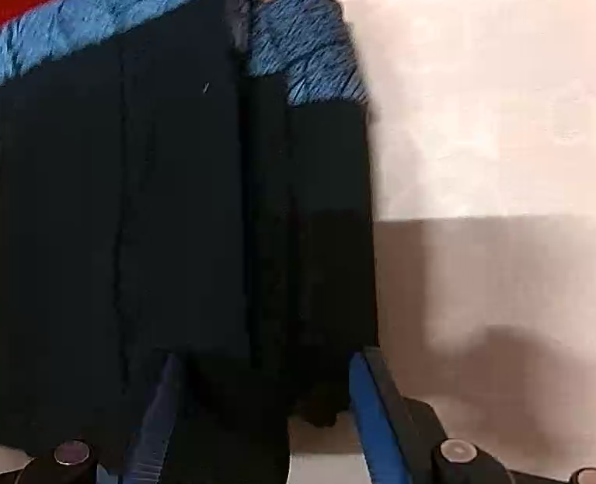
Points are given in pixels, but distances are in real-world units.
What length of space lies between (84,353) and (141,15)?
121 mm

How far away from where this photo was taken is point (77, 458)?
7.1 cm

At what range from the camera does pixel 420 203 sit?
18.4 centimetres

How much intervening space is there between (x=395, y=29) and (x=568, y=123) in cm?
8.4

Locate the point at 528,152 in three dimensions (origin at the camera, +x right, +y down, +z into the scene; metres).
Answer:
(0.092, -0.035, 0.173)

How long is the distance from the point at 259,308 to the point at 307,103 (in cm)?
7.2

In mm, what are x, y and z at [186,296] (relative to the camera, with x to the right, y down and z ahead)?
(-33, 17, 142)

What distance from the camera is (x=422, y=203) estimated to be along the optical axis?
184mm

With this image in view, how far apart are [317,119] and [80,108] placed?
0.087 m

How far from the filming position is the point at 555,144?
0.170 meters

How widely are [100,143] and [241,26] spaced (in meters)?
0.064

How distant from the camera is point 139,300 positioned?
145mm

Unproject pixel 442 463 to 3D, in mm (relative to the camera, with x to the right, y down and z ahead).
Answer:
(25, 37, 73)

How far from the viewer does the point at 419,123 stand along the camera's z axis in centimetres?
18.7

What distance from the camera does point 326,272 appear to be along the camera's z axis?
0.151 m

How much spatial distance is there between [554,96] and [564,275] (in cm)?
7.2

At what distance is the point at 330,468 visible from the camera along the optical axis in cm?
17.4

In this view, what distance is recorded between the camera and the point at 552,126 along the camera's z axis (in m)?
0.171
